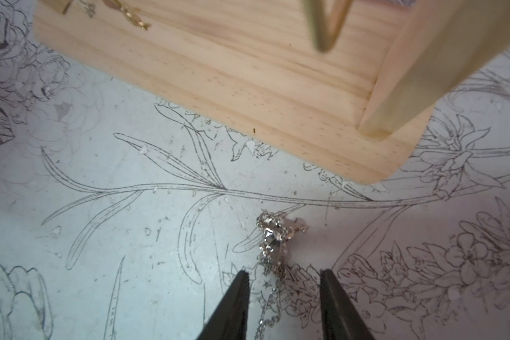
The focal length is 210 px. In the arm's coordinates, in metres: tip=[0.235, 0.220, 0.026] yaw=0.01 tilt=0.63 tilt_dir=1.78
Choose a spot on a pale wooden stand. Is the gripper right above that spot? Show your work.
Pale wooden stand: pixel (225, 55)
Going straight down, the gripper lands at: (289, 269)
Error right in the picture ≈ -0.038 m
Error up in the picture ≈ 0.114 m
Picture right, in the arm's axes = (cos(yaw), sin(yaw)) = (cos(0.01), sin(0.01)) = (1.000, 0.010)
Picture up, in the arm's axes = (-sin(yaw), cos(yaw)) = (-0.010, 1.000)
Move = error right · picture right + error up · picture up = -0.038 · (1.000, 0.010) + 0.114 · (-0.010, 1.000) = (-0.039, 0.114) m
Target = tip + move = (0.235, 0.220) + (-0.039, 0.114) = (0.196, 0.334) m
Length of the move = √((-0.039)² + 0.114²) = 0.120 m
Lined up (within 0.02 m)? 0.120 ≥ 0.02, so no
